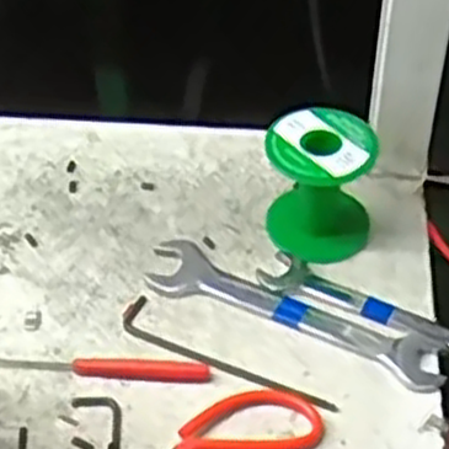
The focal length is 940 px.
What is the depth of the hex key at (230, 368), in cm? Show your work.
Edge pixels: (135, 299), (334, 412)
Actual size across the line of sight ≈ 13.4 cm
Size in the image = √((334 − 135)² + (412 − 299)²) = 229 px
Distance from the camera = focal length × actual size ÷ size in the image = 940 × 13.4 ÷ 229 = 55.0 cm
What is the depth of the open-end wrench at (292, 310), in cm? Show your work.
Edge pixels: (149, 272), (443, 384)
Actual size across the line of sight ≈ 19.5 cm
Size in the image = √((443 − 149)² + (384 − 272)²) = 315 px
Distance from the camera = focal length × actual size ÷ size in the image = 940 × 19.5 ÷ 315 = 58.2 cm
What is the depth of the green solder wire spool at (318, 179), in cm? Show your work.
Edge pixels: (321, 106), (321, 263)
Actual size across the line of sight ≈ 10.0 cm
Size in the image = 263 − 106 = 157 px
Distance from the camera = focal length × actual size ÷ size in the image = 940 × 10.0 ÷ 157 = 59.9 cm
